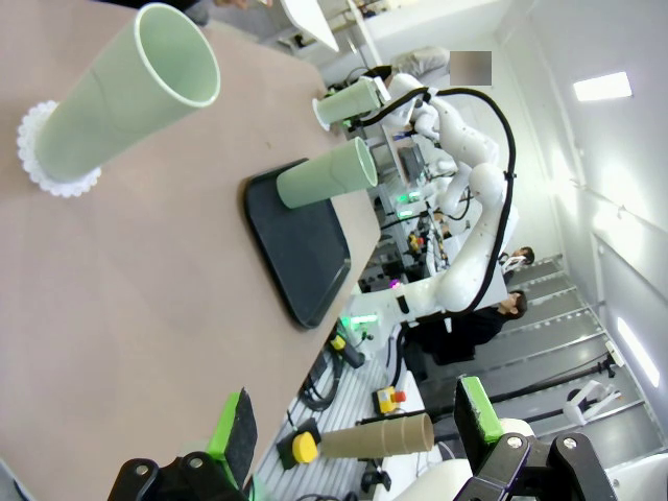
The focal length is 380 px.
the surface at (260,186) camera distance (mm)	595
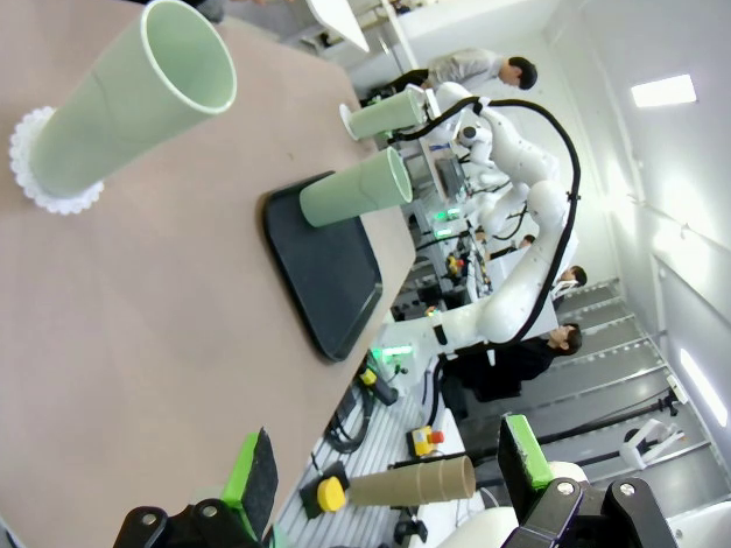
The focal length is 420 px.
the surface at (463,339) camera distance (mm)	1103
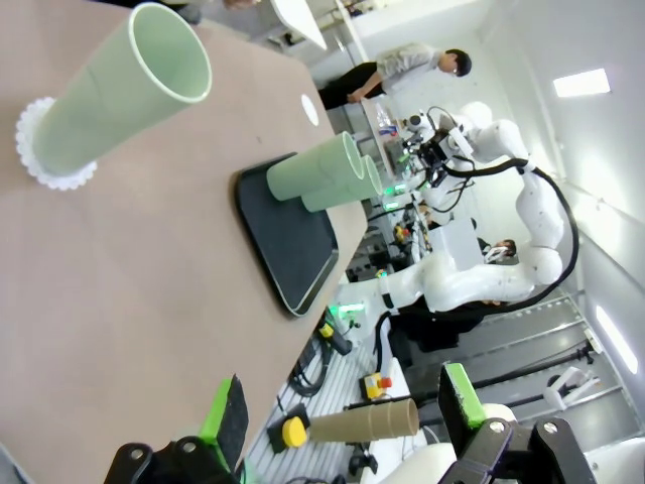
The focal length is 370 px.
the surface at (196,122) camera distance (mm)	495
